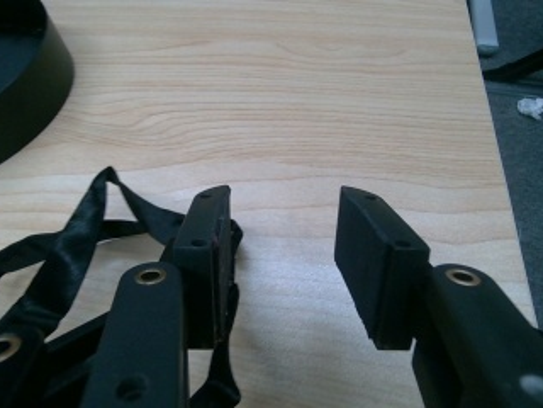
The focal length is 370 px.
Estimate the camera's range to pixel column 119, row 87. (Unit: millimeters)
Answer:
Relative to the camera, pixel column 119, row 87 sits at a depth of 215 mm.
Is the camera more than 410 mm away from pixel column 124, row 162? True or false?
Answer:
false
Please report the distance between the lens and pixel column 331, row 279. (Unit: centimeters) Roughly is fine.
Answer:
The camera is separated from pixel column 331, row 279 by 14 cm.
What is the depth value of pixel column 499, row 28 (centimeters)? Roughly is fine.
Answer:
Measured from the camera, pixel column 499, row 28 is 132 cm away.
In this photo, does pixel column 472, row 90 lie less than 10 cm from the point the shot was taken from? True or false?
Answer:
false
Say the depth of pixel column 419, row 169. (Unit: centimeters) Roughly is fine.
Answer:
The camera is separated from pixel column 419, row 169 by 17 cm.
